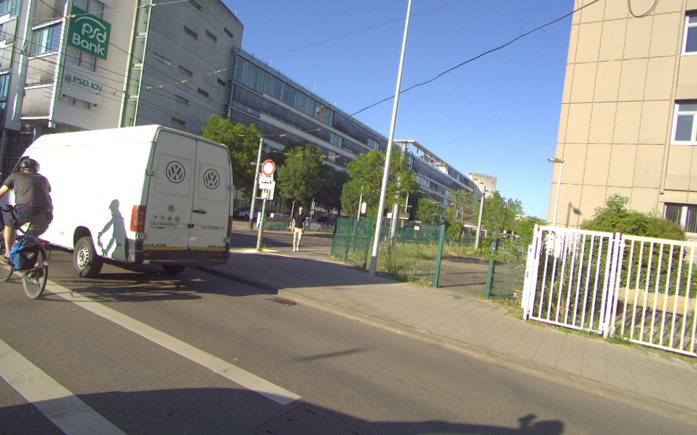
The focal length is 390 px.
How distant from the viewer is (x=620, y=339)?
23.6ft

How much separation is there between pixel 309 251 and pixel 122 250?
12.6 m

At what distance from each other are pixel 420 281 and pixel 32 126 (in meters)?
50.7

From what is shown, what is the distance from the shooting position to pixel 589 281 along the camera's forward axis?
7.57 metres

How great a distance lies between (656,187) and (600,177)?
2607mm

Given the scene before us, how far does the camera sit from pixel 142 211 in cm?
583

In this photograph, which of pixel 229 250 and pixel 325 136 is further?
pixel 325 136

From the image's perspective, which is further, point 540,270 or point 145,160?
point 540,270

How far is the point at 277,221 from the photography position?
3708 cm

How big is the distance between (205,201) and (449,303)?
18.6ft

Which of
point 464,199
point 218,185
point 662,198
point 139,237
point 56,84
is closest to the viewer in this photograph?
point 139,237

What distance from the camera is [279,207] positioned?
200 ft

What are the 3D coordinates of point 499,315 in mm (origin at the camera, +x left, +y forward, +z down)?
(-3247, 8328, 2025)

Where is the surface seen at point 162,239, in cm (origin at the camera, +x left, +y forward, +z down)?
(273, 573, 31)

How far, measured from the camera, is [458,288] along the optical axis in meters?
11.2

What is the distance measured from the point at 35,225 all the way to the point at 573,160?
24.9 metres

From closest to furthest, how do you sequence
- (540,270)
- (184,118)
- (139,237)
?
(139,237), (540,270), (184,118)

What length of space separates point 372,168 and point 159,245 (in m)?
12.9

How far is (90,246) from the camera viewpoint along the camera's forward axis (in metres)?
6.53

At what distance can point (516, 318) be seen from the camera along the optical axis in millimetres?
8190

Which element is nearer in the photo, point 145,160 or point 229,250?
point 145,160

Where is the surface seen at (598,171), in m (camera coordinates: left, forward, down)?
(-14.18, 22.03, -2.51)

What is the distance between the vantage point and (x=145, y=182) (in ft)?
19.2
